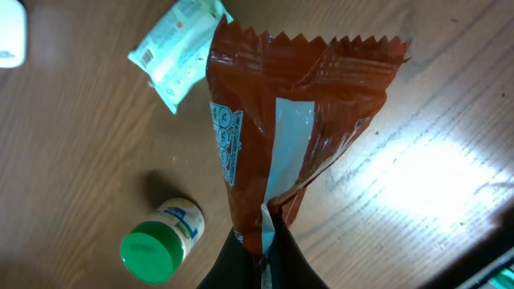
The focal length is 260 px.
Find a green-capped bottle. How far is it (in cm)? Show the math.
Position in the image: (161, 242)
Edges: (146, 221), (184, 259)
Span in pixels = √((184 − 146)² + (259 − 221)²) = 54 px
Actual span ≈ 6.1 cm
Depth = focal length × actual span / span in pixels = 260 × 6.1 / 54 = 29.4 cm
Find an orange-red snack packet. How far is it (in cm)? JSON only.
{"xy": [297, 120], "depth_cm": 7.1}
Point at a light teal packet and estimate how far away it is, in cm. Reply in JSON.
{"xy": [178, 48], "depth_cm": 27.0}
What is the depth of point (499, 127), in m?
0.236
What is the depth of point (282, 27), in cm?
26.2
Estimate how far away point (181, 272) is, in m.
0.388
